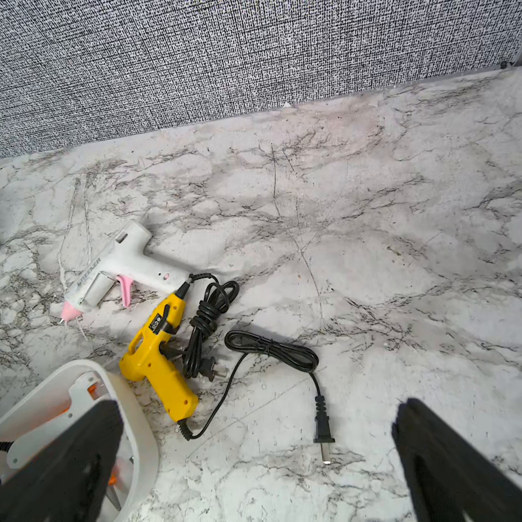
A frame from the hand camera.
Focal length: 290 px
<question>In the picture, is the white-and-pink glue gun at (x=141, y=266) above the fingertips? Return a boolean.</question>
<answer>true</answer>
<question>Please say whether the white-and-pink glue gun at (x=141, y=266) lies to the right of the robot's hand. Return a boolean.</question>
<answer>false</answer>
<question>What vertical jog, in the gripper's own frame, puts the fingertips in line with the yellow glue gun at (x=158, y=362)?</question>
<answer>down 17.9 centimetres</answer>
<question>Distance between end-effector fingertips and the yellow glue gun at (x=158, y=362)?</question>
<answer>29.3 centimetres</answer>
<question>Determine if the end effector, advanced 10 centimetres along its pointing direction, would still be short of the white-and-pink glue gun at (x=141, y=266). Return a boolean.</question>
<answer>true</answer>
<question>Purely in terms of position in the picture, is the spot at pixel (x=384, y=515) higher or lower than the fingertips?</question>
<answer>lower</answer>
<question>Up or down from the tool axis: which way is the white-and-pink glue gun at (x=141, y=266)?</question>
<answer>down</answer>
